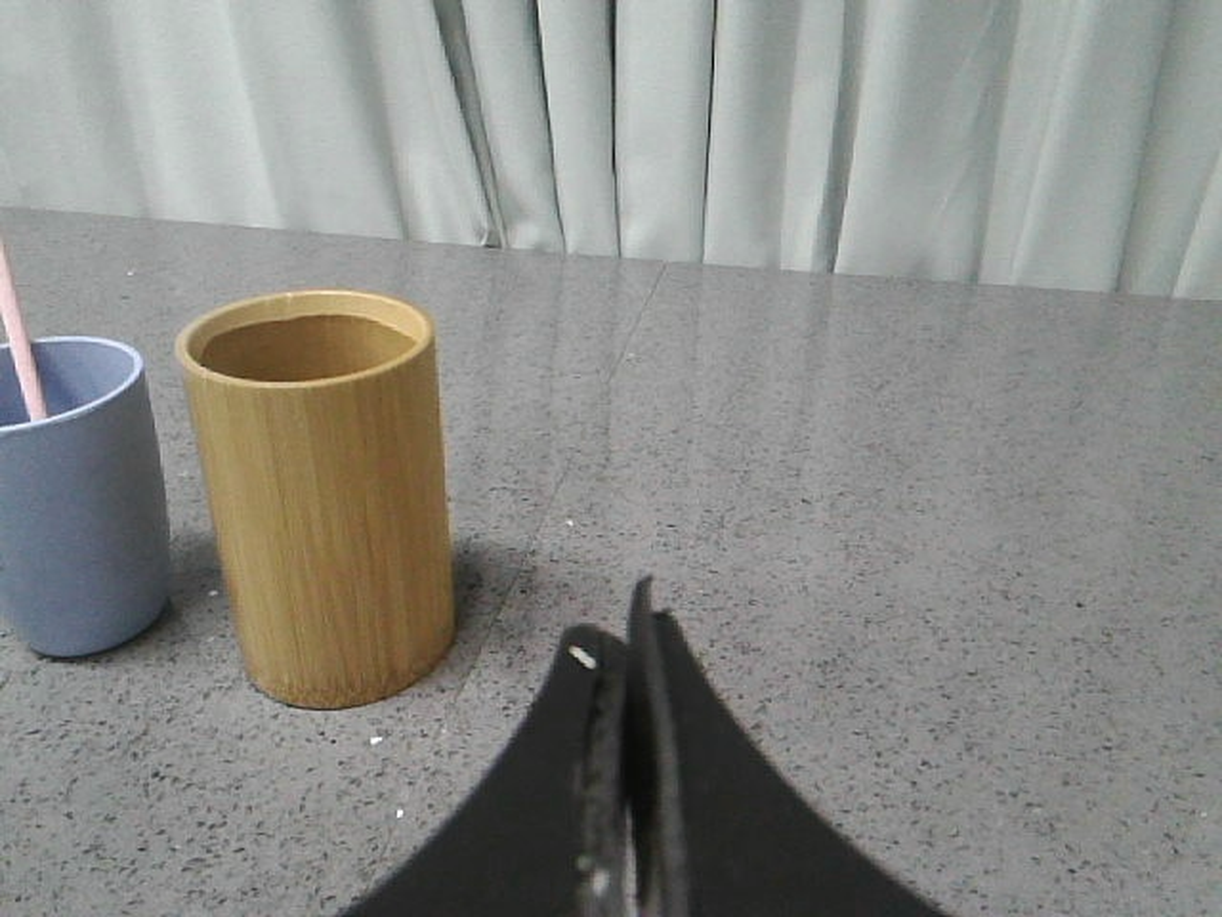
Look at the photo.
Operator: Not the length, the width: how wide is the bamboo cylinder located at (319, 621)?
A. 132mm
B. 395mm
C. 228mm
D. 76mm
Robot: D
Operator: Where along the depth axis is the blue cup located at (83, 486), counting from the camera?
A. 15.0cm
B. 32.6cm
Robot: B
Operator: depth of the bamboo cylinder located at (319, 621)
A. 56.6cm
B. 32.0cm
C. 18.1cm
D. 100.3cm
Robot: B
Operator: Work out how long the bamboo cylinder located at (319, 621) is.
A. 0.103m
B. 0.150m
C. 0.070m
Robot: B
